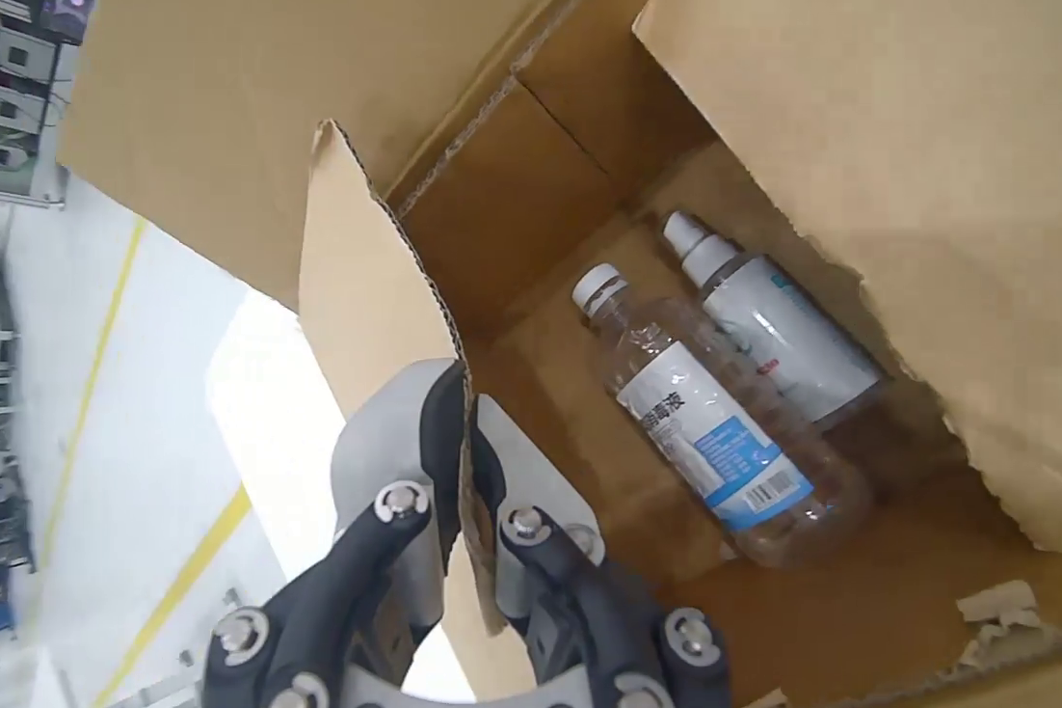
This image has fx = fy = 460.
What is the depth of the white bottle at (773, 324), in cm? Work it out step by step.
Actual size: about 14.3 cm
Edge pixels: (668, 218), (857, 408)
Apparent size = sqrt((857 - 668)^2 + (408 - 218)^2) = 268 px
Depth = focal length * actual size / apparent size = 460 * 14.3 / 268 = 24.5 cm
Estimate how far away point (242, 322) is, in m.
0.58
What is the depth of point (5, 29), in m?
2.03
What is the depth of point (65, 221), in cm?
277.1
